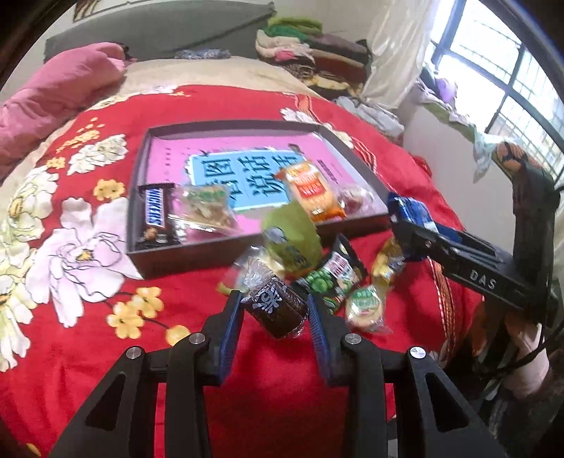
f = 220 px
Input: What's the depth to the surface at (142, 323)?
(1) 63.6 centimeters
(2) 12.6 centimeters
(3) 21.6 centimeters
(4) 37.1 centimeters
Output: (2)
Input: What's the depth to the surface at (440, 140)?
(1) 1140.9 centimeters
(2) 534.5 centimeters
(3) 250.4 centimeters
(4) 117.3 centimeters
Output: (4)
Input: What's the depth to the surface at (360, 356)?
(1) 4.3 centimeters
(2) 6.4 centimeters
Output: (2)
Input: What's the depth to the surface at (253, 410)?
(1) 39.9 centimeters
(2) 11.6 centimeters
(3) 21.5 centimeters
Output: (2)
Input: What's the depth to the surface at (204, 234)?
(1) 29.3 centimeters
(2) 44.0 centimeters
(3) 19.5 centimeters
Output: (3)
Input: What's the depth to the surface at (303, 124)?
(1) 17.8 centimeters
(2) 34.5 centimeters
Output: (2)
